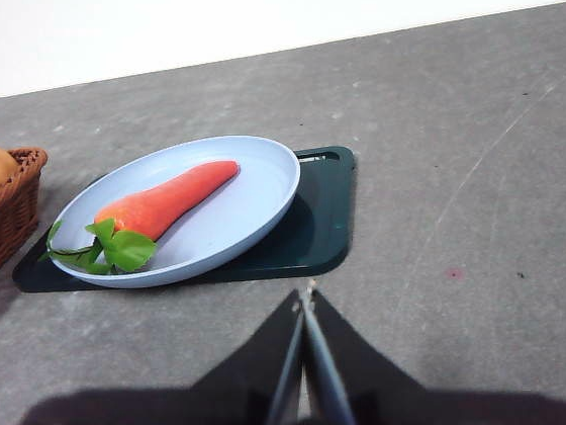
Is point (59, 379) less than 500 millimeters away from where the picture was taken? Yep
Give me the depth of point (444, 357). Close to 9.1 inches.
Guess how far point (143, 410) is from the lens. 2.2 inches.
